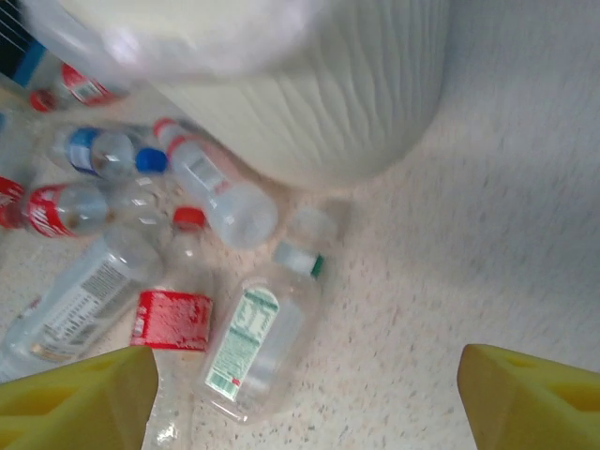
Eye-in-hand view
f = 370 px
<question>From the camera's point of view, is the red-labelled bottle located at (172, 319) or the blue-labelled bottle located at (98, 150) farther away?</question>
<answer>the blue-labelled bottle</answer>
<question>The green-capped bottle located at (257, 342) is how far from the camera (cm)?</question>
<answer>25.5 cm</answer>
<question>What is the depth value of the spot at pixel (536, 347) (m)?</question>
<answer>0.247 m</answer>
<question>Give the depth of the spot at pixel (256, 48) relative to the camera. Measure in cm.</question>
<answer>14.8 cm</answer>
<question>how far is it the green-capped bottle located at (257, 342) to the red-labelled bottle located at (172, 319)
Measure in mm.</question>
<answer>78 mm</answer>
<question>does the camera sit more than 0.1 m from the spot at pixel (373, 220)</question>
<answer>yep</answer>
